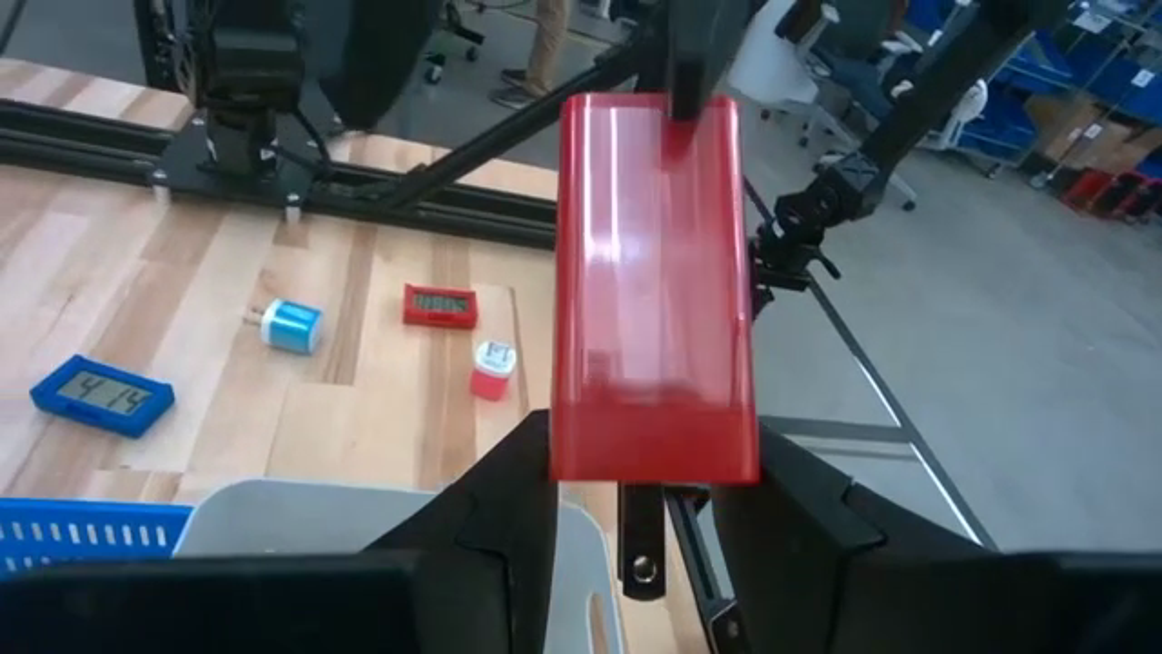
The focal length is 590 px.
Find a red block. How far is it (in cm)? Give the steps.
Location: (656, 298)
Edges: (654, 93), (654, 482)
Size in the image = 482 - 93 = 389 px
Physical size ≈ 5.2 cm
Distance = focal length × physical size / size in the image = 590 × 5.2 / 389 = 7.9 cm
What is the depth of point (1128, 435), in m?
2.49
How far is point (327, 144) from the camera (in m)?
0.67
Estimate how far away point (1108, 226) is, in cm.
488.5
